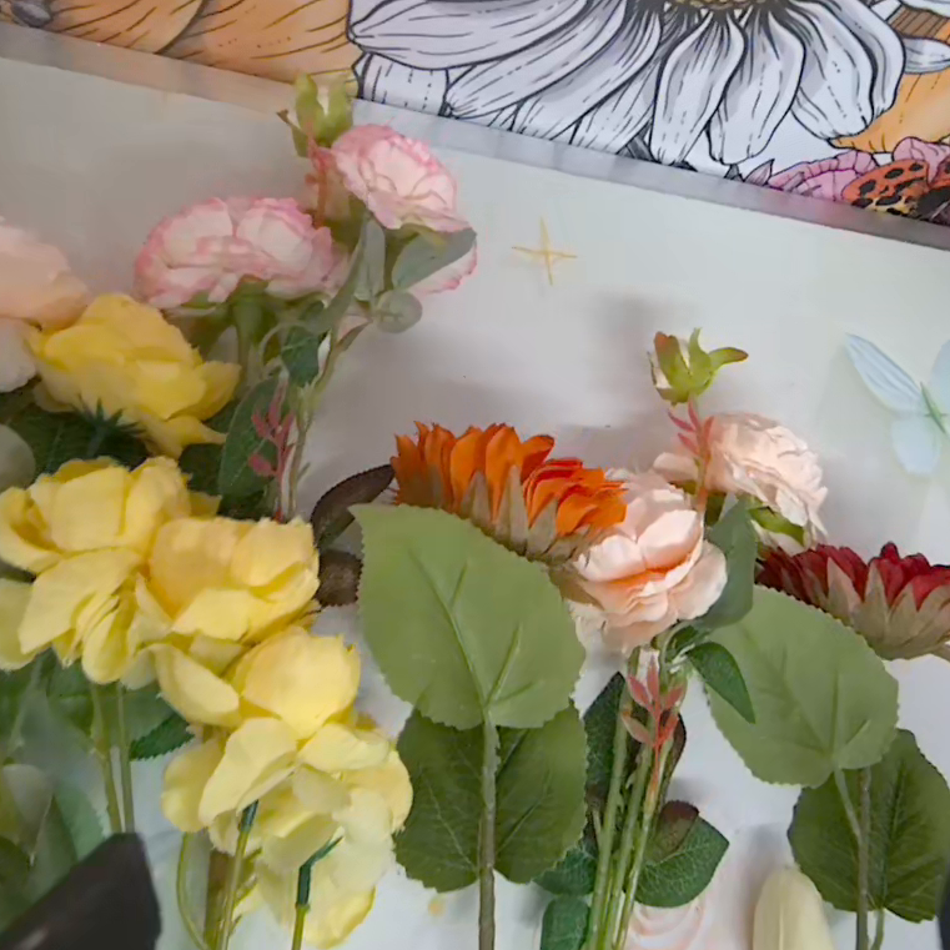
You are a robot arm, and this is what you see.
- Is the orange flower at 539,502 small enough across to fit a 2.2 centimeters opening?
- Nope.
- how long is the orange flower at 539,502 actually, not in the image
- Approx. 8.1 centimeters.
